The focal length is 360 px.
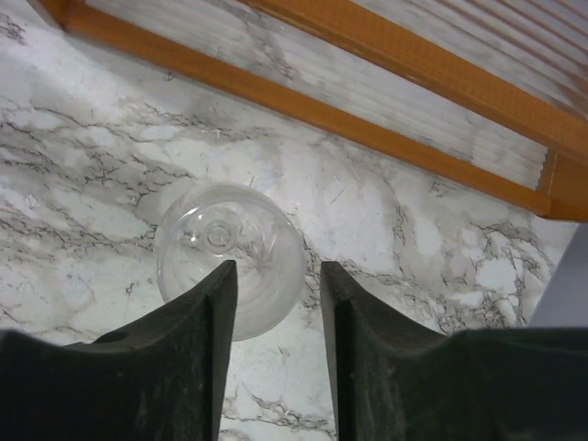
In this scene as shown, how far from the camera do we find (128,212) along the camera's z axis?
293 mm

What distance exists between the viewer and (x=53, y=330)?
285 millimetres

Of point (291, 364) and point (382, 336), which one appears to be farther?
point (291, 364)

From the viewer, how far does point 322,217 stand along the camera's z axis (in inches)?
13.29

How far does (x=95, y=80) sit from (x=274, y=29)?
0.152m

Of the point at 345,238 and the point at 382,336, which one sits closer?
the point at 382,336

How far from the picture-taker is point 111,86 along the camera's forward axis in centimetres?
28.2

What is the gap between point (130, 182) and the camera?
292mm

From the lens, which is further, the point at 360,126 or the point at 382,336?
the point at 360,126

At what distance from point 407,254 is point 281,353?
0.157m

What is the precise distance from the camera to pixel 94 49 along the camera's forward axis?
0.909 feet

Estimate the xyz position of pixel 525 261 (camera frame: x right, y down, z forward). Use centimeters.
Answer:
(26.1, 4.5, 40.7)

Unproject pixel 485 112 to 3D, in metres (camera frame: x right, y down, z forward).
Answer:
(0.102, -0.059, 0.193)

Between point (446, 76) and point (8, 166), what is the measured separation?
12.03 inches

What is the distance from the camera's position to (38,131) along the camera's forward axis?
10.69 inches

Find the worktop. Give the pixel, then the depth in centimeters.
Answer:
(413, 230), 36.5 centimeters

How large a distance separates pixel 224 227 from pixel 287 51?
16.3cm

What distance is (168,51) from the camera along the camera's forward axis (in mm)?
269
